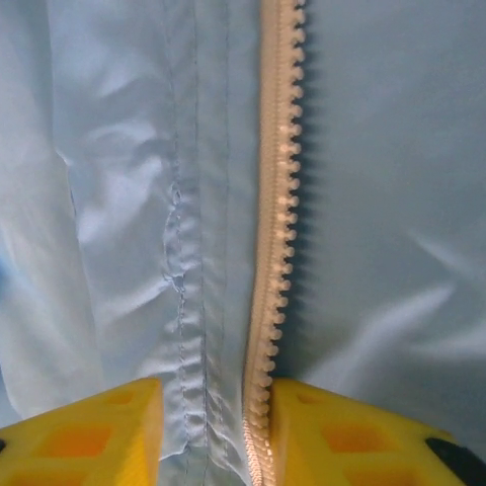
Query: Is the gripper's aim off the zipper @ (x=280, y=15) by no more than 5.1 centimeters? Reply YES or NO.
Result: NO
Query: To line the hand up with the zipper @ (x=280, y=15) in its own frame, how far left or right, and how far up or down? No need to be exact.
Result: right by 0.01 meters, up by 0.08 meters
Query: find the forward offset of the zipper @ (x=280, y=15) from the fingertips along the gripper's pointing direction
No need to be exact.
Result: 0.01 meters
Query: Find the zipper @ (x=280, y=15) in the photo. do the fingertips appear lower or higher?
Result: lower
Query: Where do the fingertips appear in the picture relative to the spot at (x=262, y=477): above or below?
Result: above
